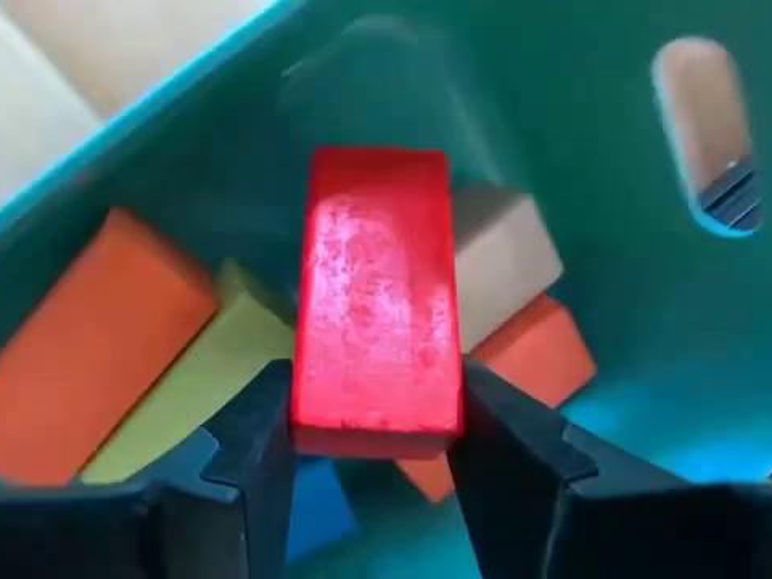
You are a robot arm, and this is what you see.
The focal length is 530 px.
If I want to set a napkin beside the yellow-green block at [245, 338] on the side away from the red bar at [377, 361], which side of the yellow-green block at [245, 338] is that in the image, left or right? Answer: Left.
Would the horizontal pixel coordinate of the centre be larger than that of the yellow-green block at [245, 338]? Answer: Yes.
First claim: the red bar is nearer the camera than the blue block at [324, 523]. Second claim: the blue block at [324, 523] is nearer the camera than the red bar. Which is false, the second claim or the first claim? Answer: The second claim.
